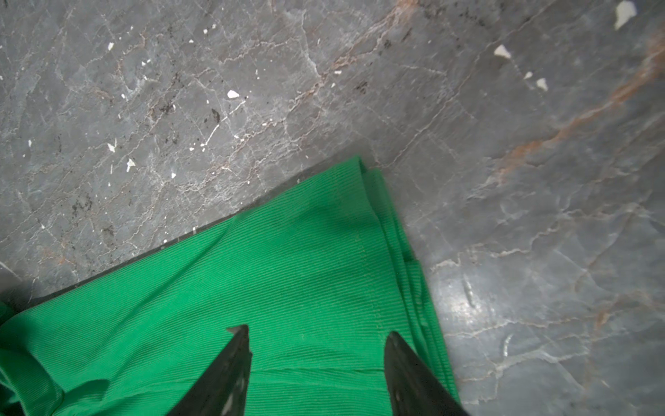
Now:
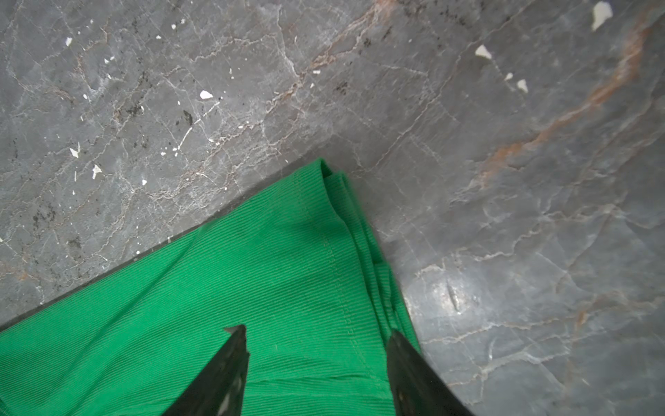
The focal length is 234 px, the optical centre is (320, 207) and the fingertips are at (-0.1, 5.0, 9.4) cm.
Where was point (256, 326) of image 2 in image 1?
[284, 315]
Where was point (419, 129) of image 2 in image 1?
[436, 126]
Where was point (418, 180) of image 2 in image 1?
[435, 176]
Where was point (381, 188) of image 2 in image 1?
[398, 184]
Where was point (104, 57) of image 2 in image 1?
[141, 59]
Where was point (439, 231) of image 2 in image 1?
[454, 227]
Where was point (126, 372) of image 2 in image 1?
[157, 350]
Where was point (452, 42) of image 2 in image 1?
[471, 42]
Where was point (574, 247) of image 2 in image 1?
[595, 245]
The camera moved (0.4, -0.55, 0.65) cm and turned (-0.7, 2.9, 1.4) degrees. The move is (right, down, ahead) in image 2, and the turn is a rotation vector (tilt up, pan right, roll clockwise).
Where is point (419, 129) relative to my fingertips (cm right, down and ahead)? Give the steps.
Same point in image 1: (436, 126)
Lens distortion: small
Without the rotation = (436, 126) rotated by (0.7, -2.9, -1.4) degrees = (420, 122)
Disparity in y = 122 - 129 = -7 px, too small to triangulate
Depth by eye ≈ 12.7 cm
Right of the camera ≈ 5.4 cm
Down from the camera ≈ -4.0 cm
From the fingertips = (right, down, depth) - fingertips = (5.4, -4.0, 12.7) - (-0.1, 5.0, 9.4) = (5.5, -9.0, 3.3) cm
Between the fingers? no
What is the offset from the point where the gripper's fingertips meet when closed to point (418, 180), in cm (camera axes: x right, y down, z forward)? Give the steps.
Same point in image 1: (435, 176)
Lens distortion: small
Without the rotation = (435, 176) rotated by (0.7, -2.9, -1.4) degrees = (420, 171)
Disparity in y = 171 - 180 = -9 px, too small to triangulate
Depth by eye ≈ 13.1 cm
Right of the camera = (x - centre x) * depth / focal length = (418 - 320) * 13.1 / 234 = 5.5 cm
Down from the camera = (y - centre y) * depth / focal length = (180 - 207) * 13.1 / 234 = -1.5 cm
From the fingertips = (right, down, depth) - fingertips = (5.5, -1.5, 13.1) - (-0.1, 5.0, 9.4) = (5.6, -6.5, 3.7) cm
Between the fingers? no
